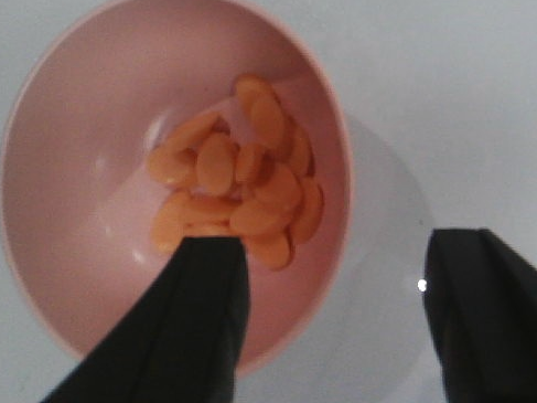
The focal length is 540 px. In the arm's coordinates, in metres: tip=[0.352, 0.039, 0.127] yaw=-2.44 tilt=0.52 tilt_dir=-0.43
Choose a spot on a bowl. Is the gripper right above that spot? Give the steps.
Bowl: at (72, 205)
Where the gripper would land: (401, 229)
Offset right in the image ≈ -0.132 m
Offset up in the image ≈ 0.013 m
Image right, in the arm's axes = (cos(yaw), sin(yaw)) = (cos(-2.44), sin(-2.44)) = (-0.764, -0.645)
Image up, in the arm's axes = (-sin(yaw), cos(yaw)) = (0.645, -0.764)
Move = offset right × image right + offset up × image up = -0.132 × (-0.764, -0.645) + 0.013 × (0.645, -0.764) = (0.109, 0.075) m
Target = tip + move = (0.352, 0.039) + (0.109, 0.075) = (0.461, 0.114) m
Length of the move = √(0.109² + 0.075²) = 0.132 m
Lined up (within 0.02 m)? 0.132 ≥ 0.02, so no
